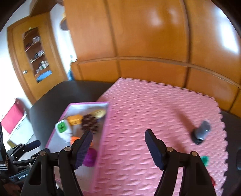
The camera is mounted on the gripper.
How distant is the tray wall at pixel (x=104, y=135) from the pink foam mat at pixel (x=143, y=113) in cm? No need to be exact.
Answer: Around 16 centimetres.
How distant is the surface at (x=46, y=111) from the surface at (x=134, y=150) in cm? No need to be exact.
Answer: Around 59 centimetres.
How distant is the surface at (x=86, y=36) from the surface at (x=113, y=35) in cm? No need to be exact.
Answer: Around 20 centimetres.
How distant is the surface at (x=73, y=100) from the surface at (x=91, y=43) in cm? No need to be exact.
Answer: Around 38 centimetres.
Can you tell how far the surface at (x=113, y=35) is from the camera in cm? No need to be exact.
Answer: About 39 centimetres from the camera.
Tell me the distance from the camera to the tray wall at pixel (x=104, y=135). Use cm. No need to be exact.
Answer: 24 centimetres, roughly.
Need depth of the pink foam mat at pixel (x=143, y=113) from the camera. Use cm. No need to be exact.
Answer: Close to 32 centimetres.
